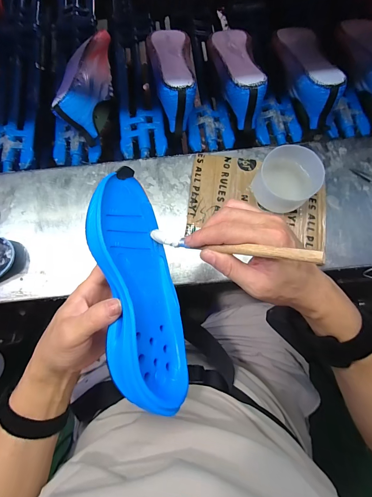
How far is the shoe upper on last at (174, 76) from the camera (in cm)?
56.7
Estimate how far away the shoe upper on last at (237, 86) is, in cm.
56.8
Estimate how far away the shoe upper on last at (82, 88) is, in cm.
56.8
